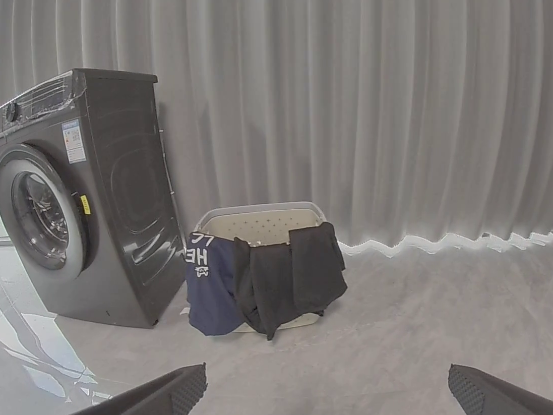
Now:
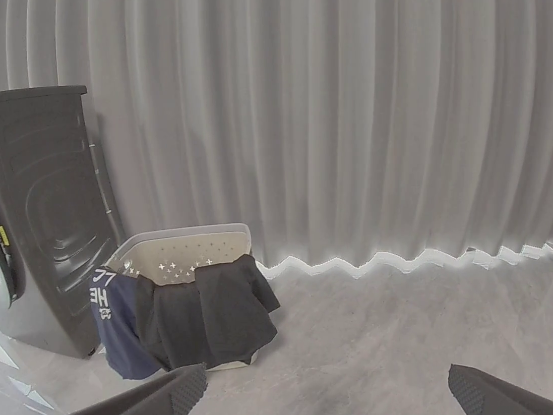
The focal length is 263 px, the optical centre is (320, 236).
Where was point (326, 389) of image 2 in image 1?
[382, 339]
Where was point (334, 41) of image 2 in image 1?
[380, 53]
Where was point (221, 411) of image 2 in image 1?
[295, 361]
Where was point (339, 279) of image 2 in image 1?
[375, 257]
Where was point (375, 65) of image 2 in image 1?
[413, 75]
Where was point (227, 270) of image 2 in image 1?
[316, 232]
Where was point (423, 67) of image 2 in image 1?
[450, 78]
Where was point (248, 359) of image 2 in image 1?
[321, 312]
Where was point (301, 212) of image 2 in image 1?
[345, 197]
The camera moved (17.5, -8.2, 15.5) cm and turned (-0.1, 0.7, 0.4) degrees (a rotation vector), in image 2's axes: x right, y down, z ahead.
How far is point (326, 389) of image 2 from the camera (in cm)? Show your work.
In image 1: (382, 339)
Lens distortion: too large to triangulate
Estimated depth ~ 64.4 cm
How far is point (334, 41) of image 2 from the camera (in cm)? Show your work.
In image 1: (380, 53)
Lens distortion: too large to triangulate
Estimated depth ~ 75.6 cm
